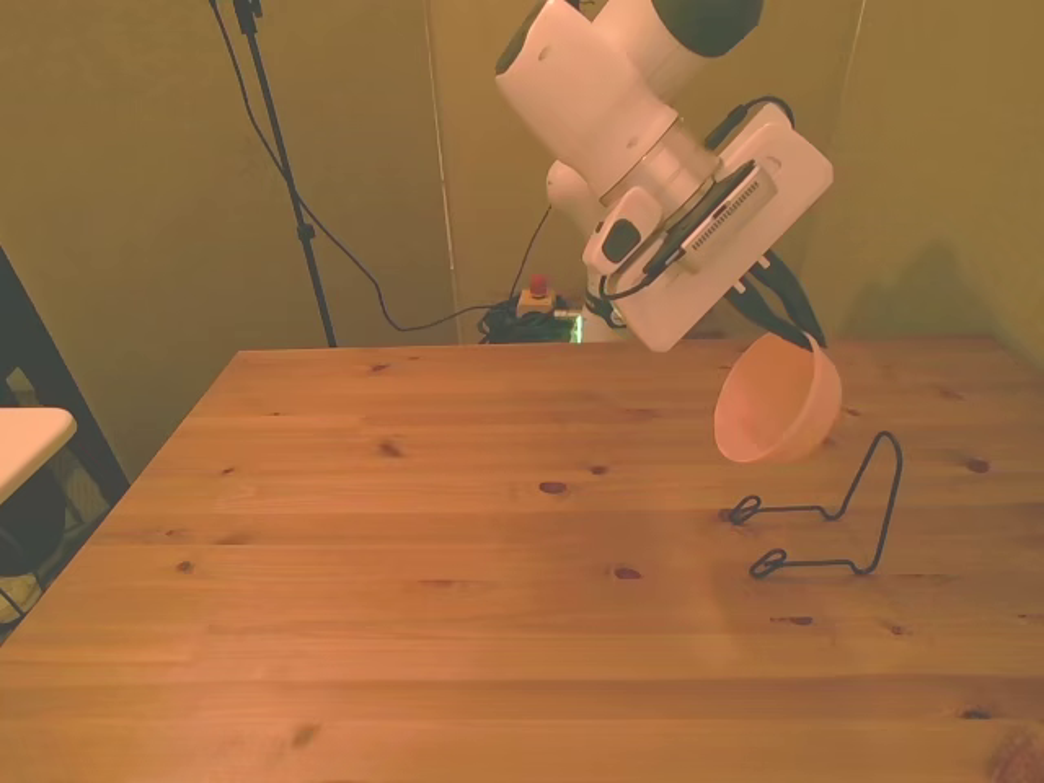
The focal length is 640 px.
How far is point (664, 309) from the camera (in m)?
0.519
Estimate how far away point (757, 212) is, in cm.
50.3
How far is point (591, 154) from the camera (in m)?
0.477
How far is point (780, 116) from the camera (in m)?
0.500
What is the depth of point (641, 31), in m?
0.484
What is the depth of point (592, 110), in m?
0.457
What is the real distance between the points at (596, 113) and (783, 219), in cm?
17.1
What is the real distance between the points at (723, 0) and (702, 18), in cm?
1.7
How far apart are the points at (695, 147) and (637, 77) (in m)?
0.066
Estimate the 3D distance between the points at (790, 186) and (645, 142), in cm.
12.6
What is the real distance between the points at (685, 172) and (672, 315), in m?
0.111
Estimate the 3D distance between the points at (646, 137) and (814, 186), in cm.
14.4
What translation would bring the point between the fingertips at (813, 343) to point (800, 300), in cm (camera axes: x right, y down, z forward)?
-2.0, -3.3, -2.0
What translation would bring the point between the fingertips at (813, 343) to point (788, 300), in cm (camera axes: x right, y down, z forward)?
-2.9, -3.3, -2.1
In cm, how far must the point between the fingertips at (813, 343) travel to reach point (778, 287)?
6.3
